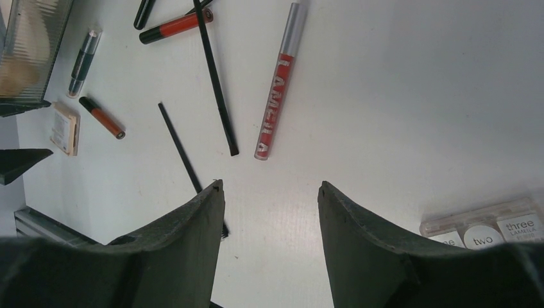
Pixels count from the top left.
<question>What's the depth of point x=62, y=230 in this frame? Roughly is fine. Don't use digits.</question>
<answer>five hundred thirteen millimetres</answer>
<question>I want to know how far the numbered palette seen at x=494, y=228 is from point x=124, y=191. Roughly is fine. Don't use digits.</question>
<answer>four hundred fifteen millimetres</answer>
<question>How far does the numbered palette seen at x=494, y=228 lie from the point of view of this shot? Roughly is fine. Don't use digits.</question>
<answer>one hundred sixty-seven millimetres</answer>
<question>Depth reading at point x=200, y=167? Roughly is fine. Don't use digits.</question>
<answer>three hundred seven millimetres</answer>
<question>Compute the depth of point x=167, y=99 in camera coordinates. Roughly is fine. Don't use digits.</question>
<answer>three hundred twenty-one millimetres</answer>
